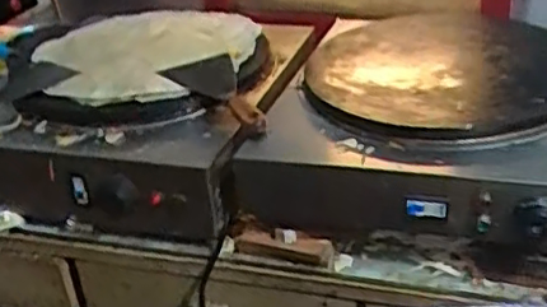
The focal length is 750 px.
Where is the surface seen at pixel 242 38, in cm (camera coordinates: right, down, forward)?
(-4.8, -18.0, 120.0)

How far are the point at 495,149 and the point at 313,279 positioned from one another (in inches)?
10.94

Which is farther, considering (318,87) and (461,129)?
(318,87)

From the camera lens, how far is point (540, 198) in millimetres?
790

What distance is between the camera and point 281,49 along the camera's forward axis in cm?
121.4

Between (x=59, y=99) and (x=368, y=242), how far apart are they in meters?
0.48

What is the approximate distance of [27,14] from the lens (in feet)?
7.22

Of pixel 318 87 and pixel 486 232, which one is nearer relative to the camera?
pixel 486 232

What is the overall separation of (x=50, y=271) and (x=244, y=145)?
35.5 cm

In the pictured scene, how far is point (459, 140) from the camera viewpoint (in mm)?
864

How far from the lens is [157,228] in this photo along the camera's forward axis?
99.2 centimetres

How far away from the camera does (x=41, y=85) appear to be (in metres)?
1.12

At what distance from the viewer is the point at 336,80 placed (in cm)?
102.8

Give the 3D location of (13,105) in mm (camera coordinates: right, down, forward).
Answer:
(-374, -69, 1113)

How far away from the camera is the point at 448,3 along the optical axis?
45.61 inches

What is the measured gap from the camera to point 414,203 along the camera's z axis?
85.7 centimetres

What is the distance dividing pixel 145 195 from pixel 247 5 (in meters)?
0.51

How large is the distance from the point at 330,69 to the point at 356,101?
12.3 centimetres

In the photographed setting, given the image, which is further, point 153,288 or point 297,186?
point 153,288

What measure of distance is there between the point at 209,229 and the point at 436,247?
0.959 ft

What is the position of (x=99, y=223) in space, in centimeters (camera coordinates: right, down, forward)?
(-23.4, 9.5, 102.5)

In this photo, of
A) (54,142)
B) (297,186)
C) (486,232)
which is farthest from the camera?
(54,142)

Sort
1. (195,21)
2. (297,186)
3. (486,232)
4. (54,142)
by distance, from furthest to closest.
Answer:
(195,21)
(54,142)
(297,186)
(486,232)
